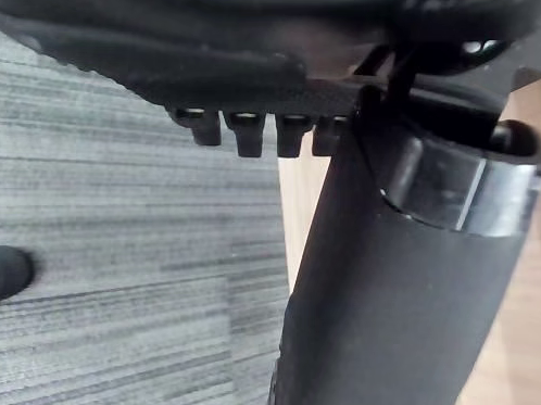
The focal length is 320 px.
- Is it more than 50 inches from the camera to the spot at pixel [265, 356]?
(A) No
(B) Yes
- (A) No
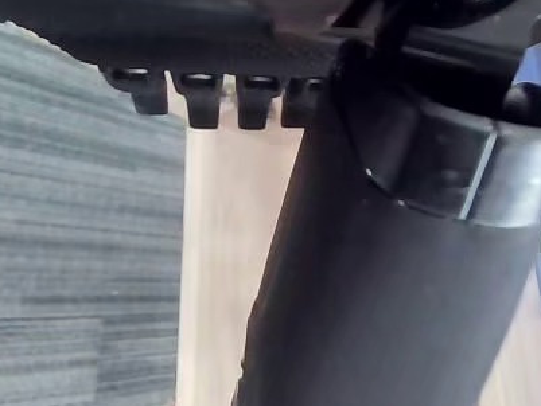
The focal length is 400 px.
- Is it more than 10 inches from the camera to the spot at pixel [250, 214]?
(A) Yes
(B) No
- (A) Yes
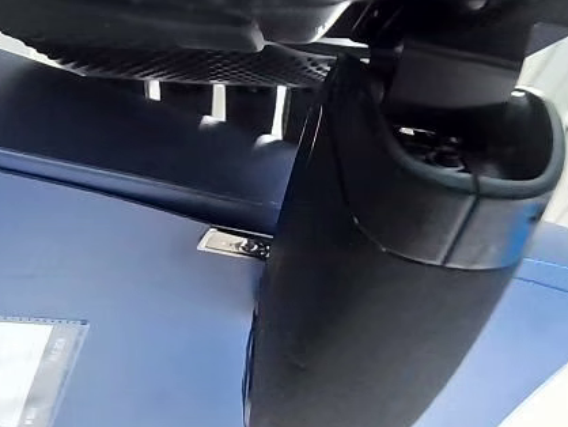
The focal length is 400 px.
- Is it more than 2 inches from the camera to the spot at pixel [243, 308]?
(A) No
(B) Yes
- (B) Yes
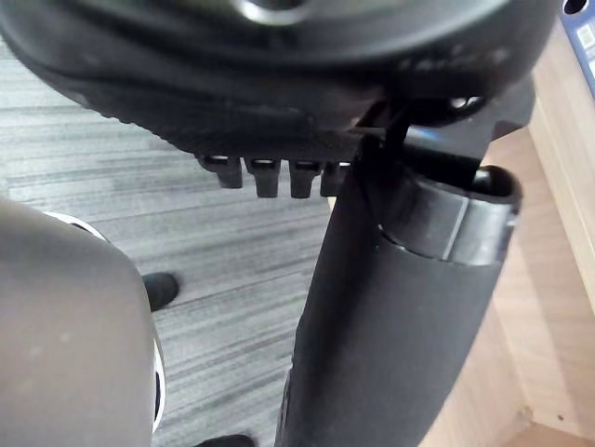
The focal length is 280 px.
- Is it more than 50 inches from the camera to the spot at pixel [154, 248]?
(A) No
(B) Yes
- (A) No
